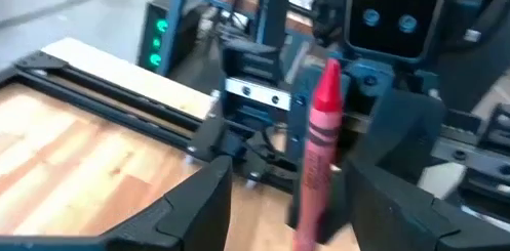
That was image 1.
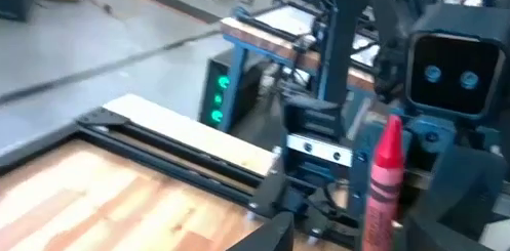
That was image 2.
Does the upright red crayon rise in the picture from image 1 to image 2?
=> no
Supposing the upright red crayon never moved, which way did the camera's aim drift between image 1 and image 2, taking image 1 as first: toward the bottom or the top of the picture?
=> the top
